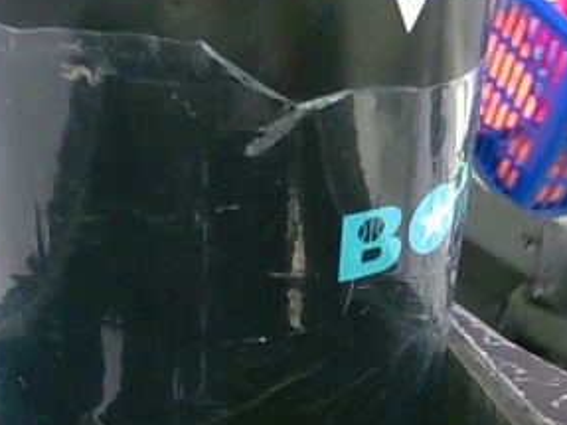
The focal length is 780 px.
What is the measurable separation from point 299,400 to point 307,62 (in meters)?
0.038

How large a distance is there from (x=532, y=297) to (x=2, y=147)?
0.239 m

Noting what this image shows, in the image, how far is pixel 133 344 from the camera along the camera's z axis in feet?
0.261

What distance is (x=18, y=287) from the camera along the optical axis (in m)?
0.084

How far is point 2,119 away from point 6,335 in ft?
0.092

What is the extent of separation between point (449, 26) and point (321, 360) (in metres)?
0.037

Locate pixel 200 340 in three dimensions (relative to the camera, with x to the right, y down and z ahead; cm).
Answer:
(-0.8, 1.3, 7.9)

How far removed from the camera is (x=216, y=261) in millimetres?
75

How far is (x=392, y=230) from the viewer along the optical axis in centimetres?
8.1

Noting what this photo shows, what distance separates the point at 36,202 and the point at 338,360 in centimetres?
3.6

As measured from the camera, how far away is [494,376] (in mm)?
97

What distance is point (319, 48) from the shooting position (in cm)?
6.7

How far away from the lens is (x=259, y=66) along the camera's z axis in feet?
0.218

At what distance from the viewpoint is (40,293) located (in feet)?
0.270

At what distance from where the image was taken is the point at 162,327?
0.078 meters

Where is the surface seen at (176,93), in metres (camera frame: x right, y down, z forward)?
(-0.009, -0.010, 0.067)

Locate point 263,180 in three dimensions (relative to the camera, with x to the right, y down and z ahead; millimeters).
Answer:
(-2, -3, 72)
